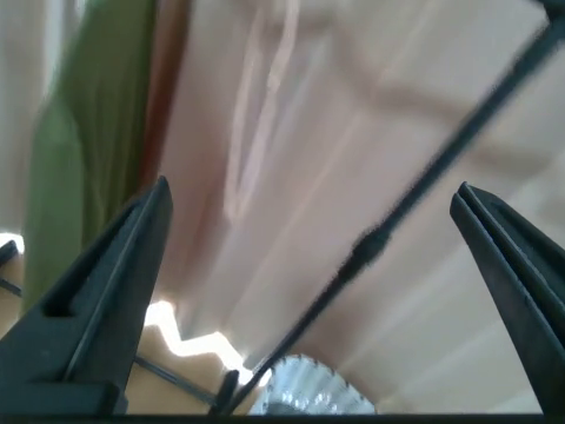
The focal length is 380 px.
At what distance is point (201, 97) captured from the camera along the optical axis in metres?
0.592

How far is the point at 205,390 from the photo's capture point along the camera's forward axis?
1.005m

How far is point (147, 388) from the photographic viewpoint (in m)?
0.957

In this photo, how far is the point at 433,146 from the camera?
0.569 meters

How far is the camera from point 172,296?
993 mm
